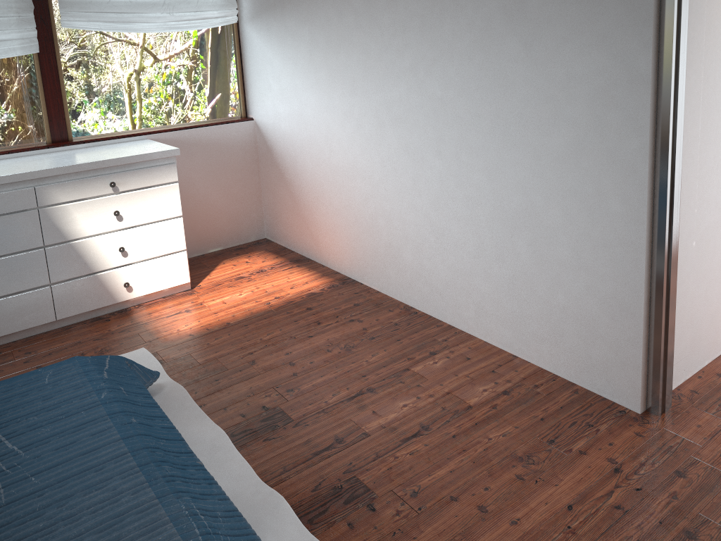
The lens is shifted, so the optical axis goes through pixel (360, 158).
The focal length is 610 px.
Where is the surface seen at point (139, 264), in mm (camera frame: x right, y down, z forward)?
(-1272, 606, 3530)

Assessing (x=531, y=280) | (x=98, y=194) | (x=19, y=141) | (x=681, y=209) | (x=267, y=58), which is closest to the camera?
(x=681, y=209)

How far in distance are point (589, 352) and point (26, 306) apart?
9.06 ft

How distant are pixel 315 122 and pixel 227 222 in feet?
3.82

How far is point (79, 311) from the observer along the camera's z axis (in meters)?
3.36

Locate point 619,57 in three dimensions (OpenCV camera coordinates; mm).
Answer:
(908, -355, 2150)

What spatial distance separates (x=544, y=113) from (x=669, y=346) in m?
0.98

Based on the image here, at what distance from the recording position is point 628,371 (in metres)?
2.33

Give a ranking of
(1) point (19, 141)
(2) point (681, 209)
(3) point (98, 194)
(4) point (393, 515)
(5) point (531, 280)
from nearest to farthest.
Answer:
(4) point (393, 515), (2) point (681, 209), (5) point (531, 280), (3) point (98, 194), (1) point (19, 141)

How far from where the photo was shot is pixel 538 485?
1983 millimetres

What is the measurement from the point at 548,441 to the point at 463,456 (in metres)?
0.32

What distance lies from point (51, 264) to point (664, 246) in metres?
2.93

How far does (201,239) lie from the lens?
438 centimetres

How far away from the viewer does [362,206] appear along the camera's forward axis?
3.57 metres

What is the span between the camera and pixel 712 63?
91.4 inches

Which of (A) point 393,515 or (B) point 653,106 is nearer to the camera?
(A) point 393,515

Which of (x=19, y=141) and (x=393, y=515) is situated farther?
(x=19, y=141)

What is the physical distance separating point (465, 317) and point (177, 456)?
1574 mm

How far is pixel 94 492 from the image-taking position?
1.64 m

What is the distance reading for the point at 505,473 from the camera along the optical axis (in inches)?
80.5

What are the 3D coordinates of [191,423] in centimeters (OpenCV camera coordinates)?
(-66, 104, 241)

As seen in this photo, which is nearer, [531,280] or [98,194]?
[531,280]

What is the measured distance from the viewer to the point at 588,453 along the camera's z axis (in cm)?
212
